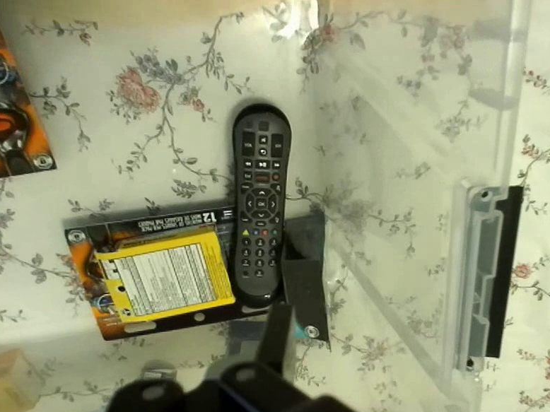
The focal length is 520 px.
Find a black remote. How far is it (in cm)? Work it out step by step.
Position in the image: (261, 206)
Opposite edges: (261, 104), (261, 307)
Apparent size = 307 − 104 = 203 px
True size ≈ 19.8 cm
Distance = focal length × true size ÷ apparent size = 520 × 19.8 ÷ 203 = 50.7 cm
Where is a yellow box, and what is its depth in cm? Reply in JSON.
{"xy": [166, 275], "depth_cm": 49.0}
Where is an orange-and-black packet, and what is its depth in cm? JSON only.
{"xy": [170, 323], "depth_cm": 54.3}
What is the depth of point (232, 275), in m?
0.509
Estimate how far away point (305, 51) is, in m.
0.460
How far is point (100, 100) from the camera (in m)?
0.446
